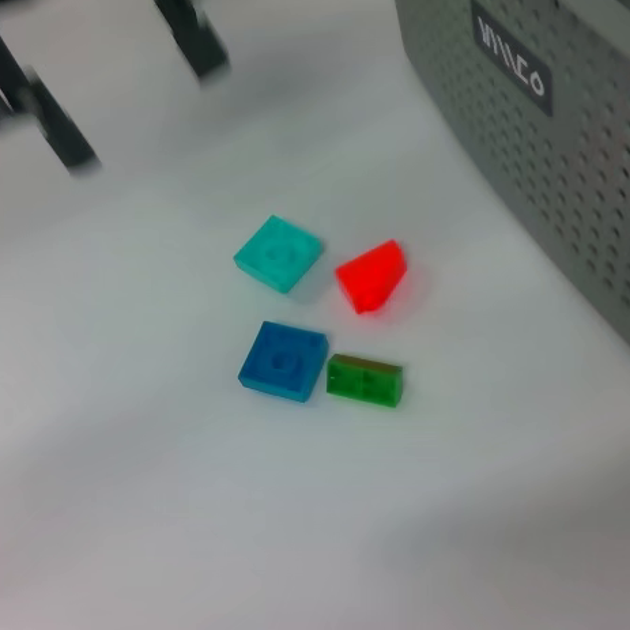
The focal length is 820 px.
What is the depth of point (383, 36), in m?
0.49
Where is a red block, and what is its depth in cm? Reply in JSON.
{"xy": [374, 276], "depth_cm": 37.6}
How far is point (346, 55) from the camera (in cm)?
48.8
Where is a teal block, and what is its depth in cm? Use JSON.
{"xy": [279, 255], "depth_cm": 40.4}
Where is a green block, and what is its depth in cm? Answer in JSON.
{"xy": [362, 381], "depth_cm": 35.4}
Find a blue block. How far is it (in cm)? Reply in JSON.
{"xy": [282, 361], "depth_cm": 36.9}
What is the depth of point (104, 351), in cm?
41.1
